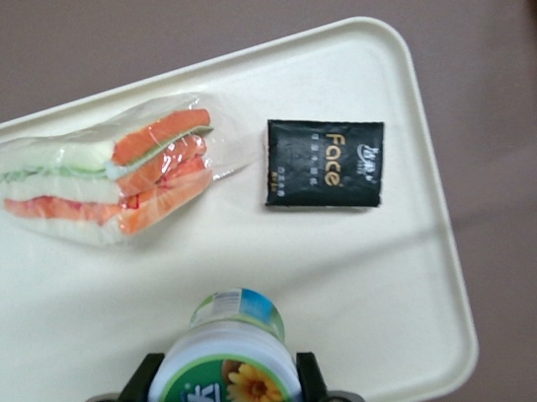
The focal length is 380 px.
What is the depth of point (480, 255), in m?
0.271
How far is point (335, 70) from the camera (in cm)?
25.5
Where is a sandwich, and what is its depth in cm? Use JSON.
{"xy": [105, 169], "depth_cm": 15.9}
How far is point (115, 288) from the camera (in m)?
0.271
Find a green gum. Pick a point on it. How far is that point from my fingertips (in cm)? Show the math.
Where the fingertips would meet: pixel (233, 367), depth ≈ 15.5 cm
Green gum: pixel (225, 394), depth ≈ 12.5 cm
Forward = object depth - fingertip depth = 12.5 - 15.5 = -3.0 cm
Right of the fingertips ≈ -0.1 cm
Down from the fingertips ≈ -0.1 cm
Straight-line distance = sqrt(forward^2 + right^2 + down^2) = sqrt((-3.0)^2 + (-0.1)^2 + (-0.1)^2) = 3.0 cm
